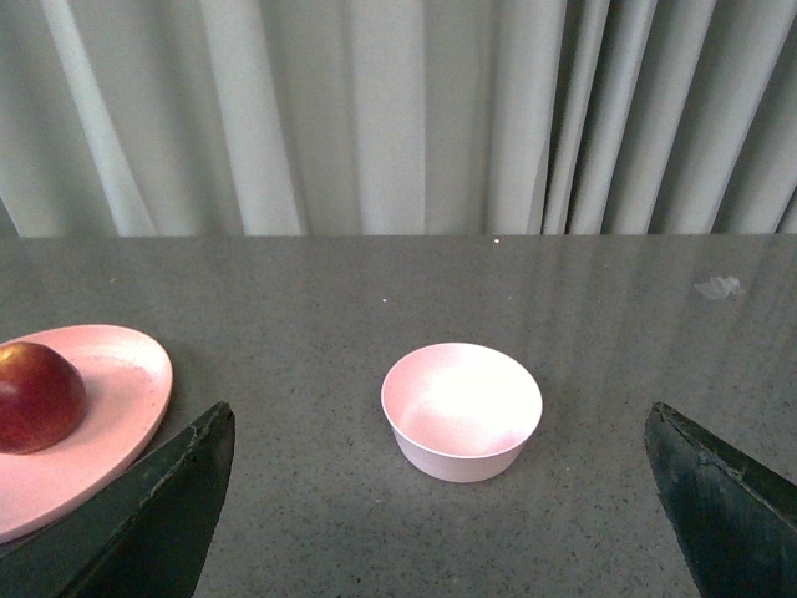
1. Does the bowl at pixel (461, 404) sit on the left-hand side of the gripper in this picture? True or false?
false
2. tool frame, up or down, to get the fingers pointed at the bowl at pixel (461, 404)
down
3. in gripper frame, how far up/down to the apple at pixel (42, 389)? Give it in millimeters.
down by 172 millimeters
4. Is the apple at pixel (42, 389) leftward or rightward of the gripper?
left
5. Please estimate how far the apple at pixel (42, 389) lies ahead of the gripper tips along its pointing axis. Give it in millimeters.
213 millimeters
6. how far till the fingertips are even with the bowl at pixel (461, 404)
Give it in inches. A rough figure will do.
10 inches
